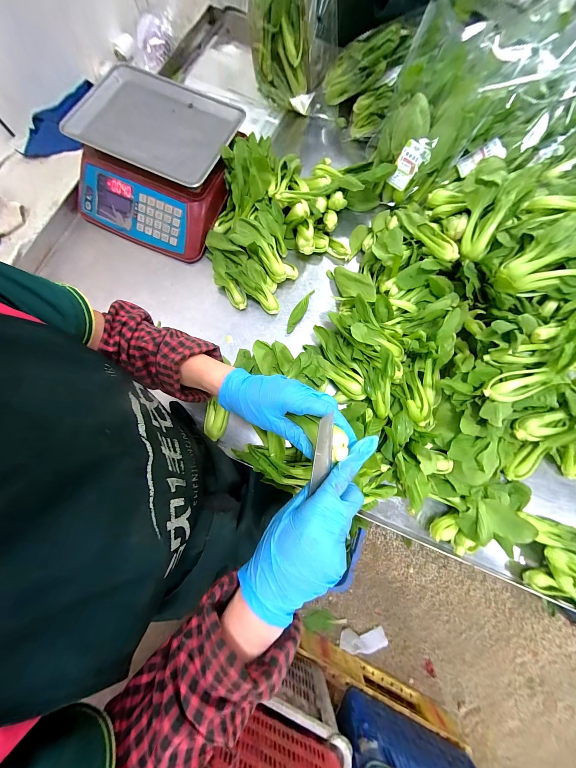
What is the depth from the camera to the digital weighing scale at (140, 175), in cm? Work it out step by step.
Edge pixels: (60, 124), (226, 193)
Real span across the line of sight ≈ 42.4 cm
Apparent span = √((226 − 60)² + (193 − 124)²) = 180 px
Focal length ≈ 250 px
Depth = focal length × real span ÷ apparent span = 250 × 42.4 ÷ 180 = 58.9 cm
